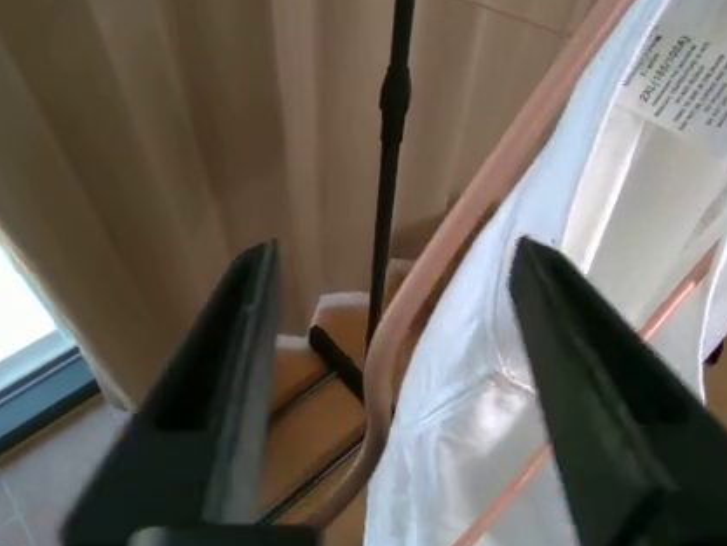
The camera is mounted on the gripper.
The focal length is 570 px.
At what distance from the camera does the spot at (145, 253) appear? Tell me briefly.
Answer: That's 89.9 cm.
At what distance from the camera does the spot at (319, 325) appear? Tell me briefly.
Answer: That's 138.6 cm.
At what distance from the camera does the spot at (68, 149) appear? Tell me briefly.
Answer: That's 72.9 cm.
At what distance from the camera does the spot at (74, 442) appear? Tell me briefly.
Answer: That's 120.6 cm.
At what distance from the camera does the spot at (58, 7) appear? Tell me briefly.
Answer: That's 59.7 cm.
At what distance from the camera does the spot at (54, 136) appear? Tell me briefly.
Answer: That's 70.7 cm.
